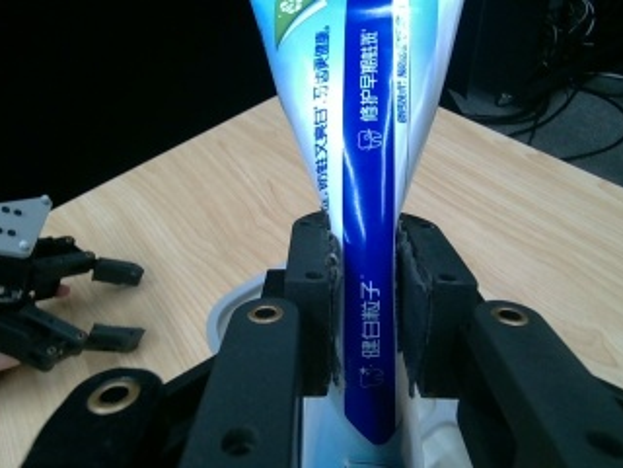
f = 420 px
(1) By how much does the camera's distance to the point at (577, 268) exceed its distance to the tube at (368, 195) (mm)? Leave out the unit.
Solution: 244
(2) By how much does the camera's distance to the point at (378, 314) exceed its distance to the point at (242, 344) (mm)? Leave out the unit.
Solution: 26
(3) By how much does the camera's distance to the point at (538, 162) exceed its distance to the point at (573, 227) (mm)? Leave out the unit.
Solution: 60
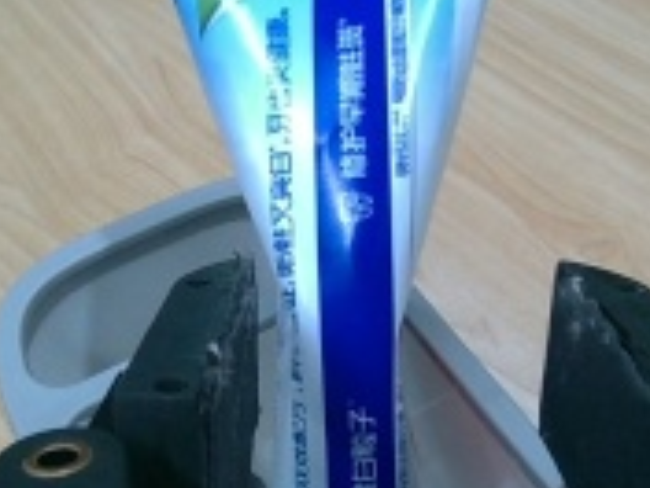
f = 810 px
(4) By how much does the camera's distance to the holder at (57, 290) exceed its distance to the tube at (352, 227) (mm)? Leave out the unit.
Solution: 45
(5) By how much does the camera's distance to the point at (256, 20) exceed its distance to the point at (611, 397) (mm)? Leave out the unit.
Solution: 41
